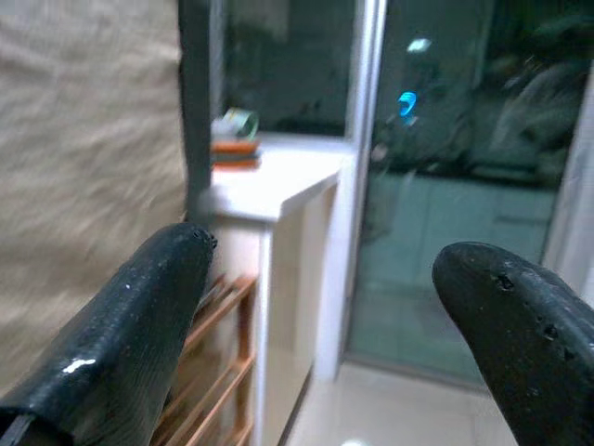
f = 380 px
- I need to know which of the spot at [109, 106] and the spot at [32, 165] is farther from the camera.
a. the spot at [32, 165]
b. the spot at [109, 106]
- b.
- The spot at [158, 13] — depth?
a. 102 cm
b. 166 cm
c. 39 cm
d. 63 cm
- c.
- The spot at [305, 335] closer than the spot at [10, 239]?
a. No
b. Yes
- a.
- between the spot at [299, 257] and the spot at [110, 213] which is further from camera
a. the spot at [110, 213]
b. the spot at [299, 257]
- b.
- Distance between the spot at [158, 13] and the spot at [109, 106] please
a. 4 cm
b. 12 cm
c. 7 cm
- b.
